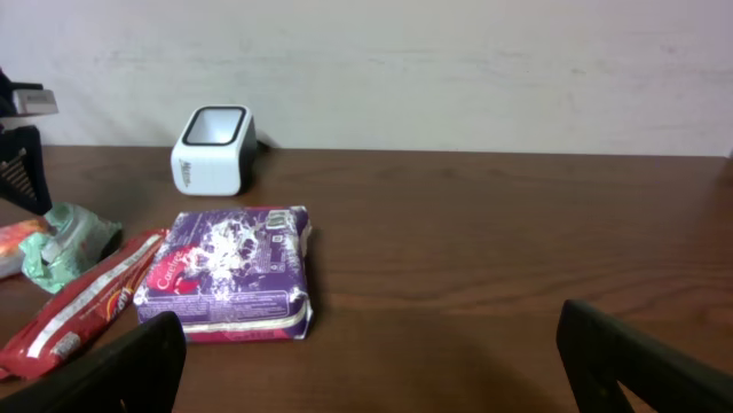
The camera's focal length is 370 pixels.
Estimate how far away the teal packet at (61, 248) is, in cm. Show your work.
Real span: about 7.8 cm
Endpoints: (34, 281), (92, 213)
Span in pixels = sqrt((92 - 34)^2 + (281 - 213)^2) = 89 px
Depth = focal length * real span / span in pixels = 370 * 7.8 / 89 = 32.4 cm
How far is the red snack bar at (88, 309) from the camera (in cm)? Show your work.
Real span: about 4.8 cm
Endpoints: (67, 284), (104, 328)
Span in pixels = sqrt((104 - 67)^2 + (328 - 284)^2) = 57 px
Depth = focal length * real span / span in pixels = 370 * 4.8 / 57 = 31.2 cm
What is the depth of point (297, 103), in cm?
57.1
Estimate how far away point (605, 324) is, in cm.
7.8
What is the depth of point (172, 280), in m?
0.27
